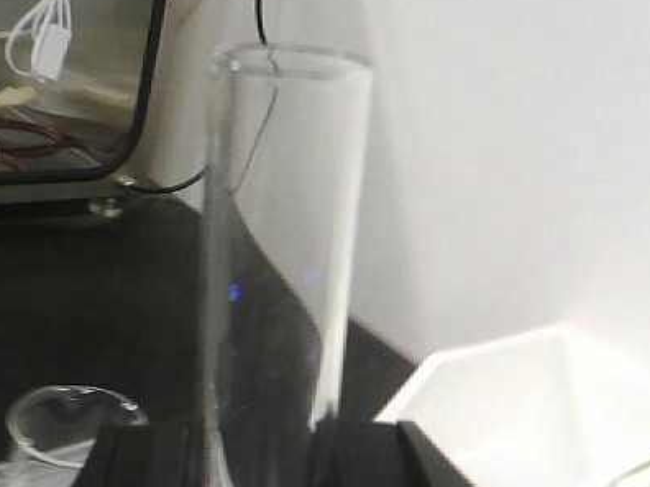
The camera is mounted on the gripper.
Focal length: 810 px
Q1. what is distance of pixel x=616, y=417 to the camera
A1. Approximately 0.726 meters

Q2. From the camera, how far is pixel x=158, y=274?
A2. Approximately 0.960 meters

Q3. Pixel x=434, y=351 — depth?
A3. Approximately 0.865 meters

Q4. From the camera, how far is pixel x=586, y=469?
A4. Approximately 0.740 meters

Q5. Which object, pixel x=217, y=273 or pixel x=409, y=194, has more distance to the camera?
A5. Pixel x=409, y=194

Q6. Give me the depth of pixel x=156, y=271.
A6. Approximately 0.968 meters

